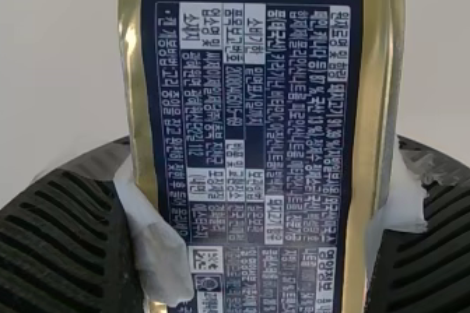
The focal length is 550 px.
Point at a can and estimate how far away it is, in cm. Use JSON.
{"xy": [262, 52], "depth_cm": 8.9}
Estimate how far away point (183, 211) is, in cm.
10.0
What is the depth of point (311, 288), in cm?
10.6
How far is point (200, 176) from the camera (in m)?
0.10
